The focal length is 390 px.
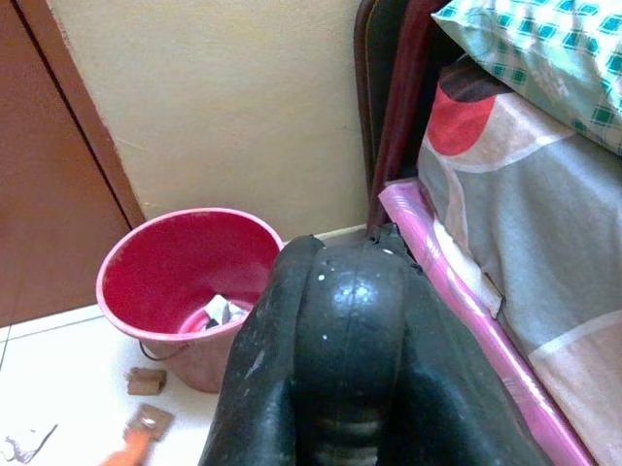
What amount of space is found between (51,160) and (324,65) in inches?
18.54

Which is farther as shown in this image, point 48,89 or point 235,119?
point 235,119

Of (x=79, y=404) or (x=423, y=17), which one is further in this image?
(x=79, y=404)

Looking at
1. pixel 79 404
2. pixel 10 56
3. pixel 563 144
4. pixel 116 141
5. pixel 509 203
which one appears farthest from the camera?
pixel 79 404

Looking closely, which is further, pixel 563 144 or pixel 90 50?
pixel 90 50

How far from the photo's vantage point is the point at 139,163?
26.89 inches

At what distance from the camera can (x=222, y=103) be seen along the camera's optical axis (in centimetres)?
65.0

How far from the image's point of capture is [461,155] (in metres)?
0.512

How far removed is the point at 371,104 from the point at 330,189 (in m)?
0.225

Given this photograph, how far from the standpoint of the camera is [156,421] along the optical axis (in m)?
0.724

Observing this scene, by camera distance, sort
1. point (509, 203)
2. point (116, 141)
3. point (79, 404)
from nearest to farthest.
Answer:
point (509, 203) → point (116, 141) → point (79, 404)

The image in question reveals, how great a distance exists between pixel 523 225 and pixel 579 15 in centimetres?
20.6

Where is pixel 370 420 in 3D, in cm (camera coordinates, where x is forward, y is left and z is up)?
(6.0, -0.9, -3.0)

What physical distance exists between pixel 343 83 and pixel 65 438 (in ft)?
2.676

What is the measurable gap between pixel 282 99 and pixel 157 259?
1.207 feet

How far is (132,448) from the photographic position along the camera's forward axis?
689 mm

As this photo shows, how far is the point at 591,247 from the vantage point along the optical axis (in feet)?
1.215

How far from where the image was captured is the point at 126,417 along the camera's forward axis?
0.738 m

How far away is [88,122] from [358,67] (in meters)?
0.435

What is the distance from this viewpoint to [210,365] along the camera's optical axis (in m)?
0.667

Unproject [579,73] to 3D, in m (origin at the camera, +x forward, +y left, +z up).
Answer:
(0.358, -0.240, 0.139)

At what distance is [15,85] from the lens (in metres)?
0.545

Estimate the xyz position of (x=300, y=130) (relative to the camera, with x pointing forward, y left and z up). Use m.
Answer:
(0.728, 0.024, 0.177)
